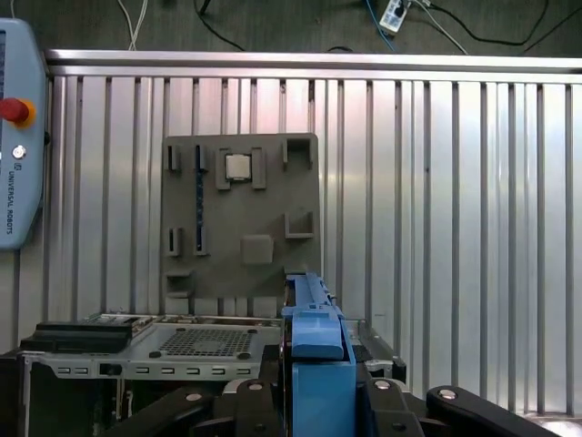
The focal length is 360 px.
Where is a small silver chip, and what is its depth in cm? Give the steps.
Position in the image: (237, 163)
Edge pixels: (226, 167), (250, 167)
Size in pixels = 250 - 226 = 24 px
Physical size: about 3.1 cm
Depth = focal length * physical size / size in pixels = 360 * 3.1 / 24 = 46.5 cm
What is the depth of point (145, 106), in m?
0.495
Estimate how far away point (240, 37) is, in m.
1.356
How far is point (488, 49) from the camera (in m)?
1.372
